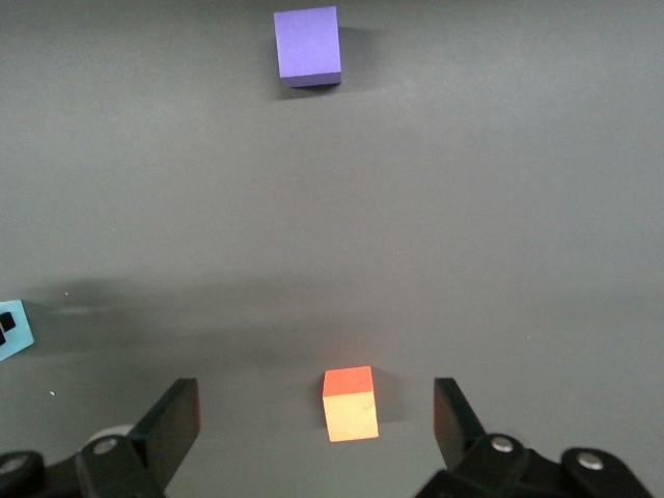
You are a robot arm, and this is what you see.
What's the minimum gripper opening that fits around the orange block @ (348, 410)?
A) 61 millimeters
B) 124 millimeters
A)

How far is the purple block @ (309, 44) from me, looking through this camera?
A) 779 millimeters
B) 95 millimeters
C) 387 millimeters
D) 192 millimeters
C)

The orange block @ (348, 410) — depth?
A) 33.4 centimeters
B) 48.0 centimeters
B)

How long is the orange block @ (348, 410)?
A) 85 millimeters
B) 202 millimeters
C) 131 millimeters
A)

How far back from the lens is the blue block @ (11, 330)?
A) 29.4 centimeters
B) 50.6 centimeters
B)

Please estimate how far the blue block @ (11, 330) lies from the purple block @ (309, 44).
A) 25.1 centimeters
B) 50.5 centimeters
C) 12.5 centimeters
B)

